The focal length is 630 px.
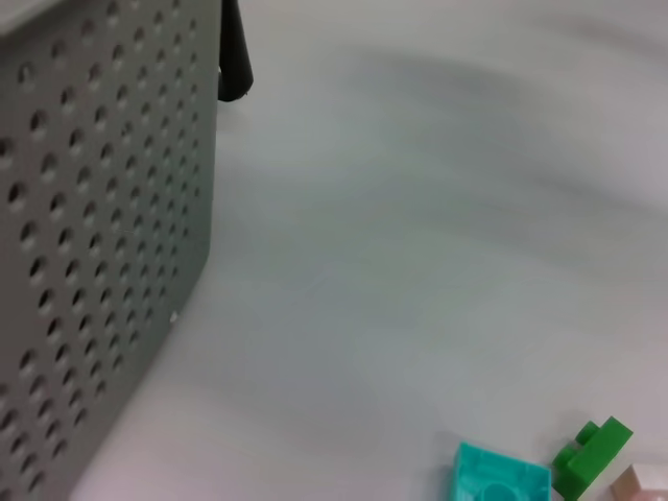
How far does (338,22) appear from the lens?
46.2cm

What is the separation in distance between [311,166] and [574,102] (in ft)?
0.642

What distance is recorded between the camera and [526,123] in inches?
15.48

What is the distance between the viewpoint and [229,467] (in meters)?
0.213

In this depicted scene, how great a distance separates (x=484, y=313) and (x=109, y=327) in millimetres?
162

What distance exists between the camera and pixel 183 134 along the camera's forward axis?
194 mm

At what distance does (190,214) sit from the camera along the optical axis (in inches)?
8.73

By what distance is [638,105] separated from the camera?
1.397ft

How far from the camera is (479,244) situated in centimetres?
30.8

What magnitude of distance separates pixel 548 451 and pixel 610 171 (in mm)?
196

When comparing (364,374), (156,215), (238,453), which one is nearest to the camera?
(156,215)

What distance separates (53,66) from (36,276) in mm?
45

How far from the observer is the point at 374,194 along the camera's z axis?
32.6cm

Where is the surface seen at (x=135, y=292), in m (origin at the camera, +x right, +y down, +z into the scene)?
(-0.057, 0.011, 0.190)

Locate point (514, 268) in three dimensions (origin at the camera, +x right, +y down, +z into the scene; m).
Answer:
(0.087, 0.007, 0.299)

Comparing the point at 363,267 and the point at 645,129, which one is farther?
the point at 645,129

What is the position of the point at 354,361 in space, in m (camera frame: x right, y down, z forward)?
(0.011, 0.042, 0.250)

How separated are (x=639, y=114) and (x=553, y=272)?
0.182 m

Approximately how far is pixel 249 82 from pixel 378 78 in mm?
109

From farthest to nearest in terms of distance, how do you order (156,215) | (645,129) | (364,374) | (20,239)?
(645,129) → (364,374) → (156,215) → (20,239)

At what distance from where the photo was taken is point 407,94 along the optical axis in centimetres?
40.2

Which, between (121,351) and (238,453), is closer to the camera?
(121,351)

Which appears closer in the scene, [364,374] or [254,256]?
[364,374]
